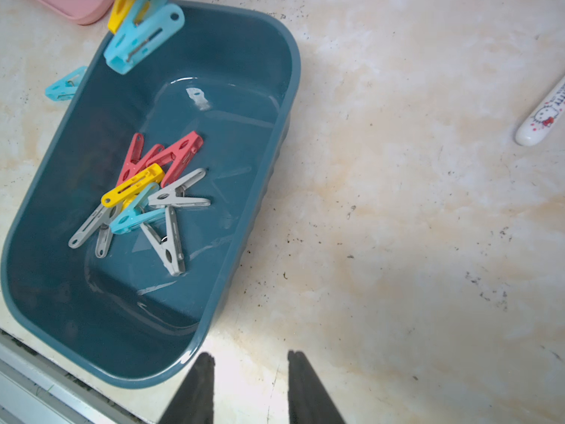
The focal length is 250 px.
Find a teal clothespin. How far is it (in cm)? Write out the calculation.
Location: (142, 39)
Endpoints: (105, 58), (171, 3)
Apparent span = √((171 − 105)² + (58 − 3)²) = 86 px
True span ≈ 5.9 cm
Distance from the camera = focal length × true span / apparent span = 250 × 5.9 / 86 = 17.2 cm
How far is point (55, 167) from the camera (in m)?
0.20
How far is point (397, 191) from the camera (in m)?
0.19
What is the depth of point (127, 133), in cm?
24.5
